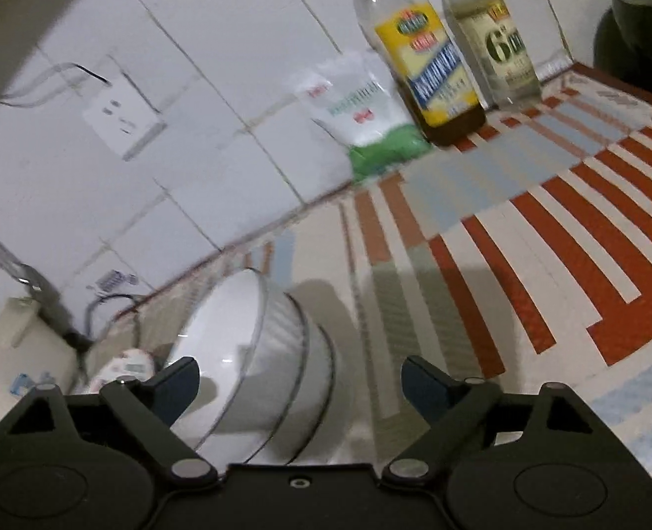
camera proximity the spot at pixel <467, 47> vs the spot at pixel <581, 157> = spot at pixel <581, 157>
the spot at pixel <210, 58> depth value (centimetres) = 38.3
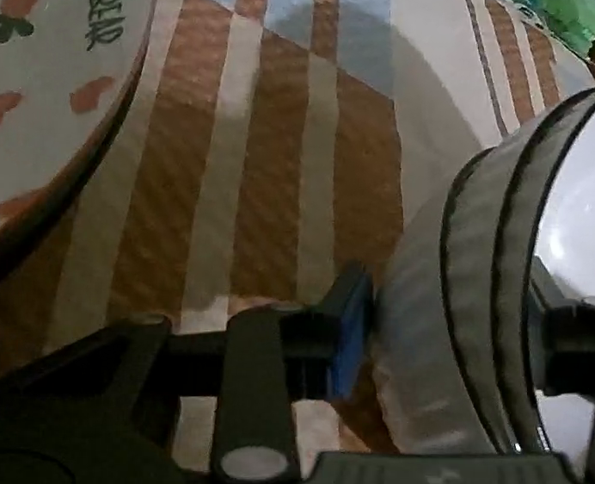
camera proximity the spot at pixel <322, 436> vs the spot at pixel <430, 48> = spot at pixel <322, 436>
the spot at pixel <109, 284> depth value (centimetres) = 15.3
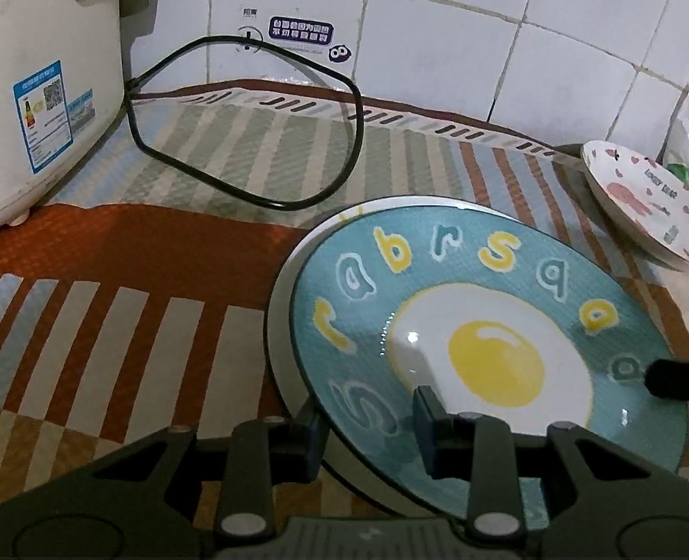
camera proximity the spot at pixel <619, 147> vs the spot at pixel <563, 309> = spot at pixel <563, 309>
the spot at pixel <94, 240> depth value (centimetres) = 25.1
